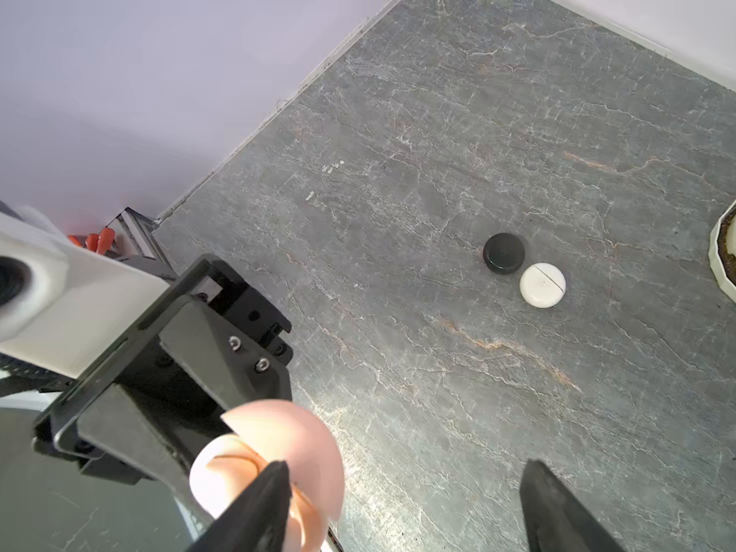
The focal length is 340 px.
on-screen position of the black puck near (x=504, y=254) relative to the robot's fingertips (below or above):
above
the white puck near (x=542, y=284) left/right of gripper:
right
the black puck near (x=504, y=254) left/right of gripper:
right
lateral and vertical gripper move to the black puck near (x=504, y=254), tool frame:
4.8 inches to the right, 2.2 inches down
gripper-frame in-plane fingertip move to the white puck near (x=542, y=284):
6.3 inches to the right, 3.1 inches down
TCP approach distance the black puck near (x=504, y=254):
12.8 inches
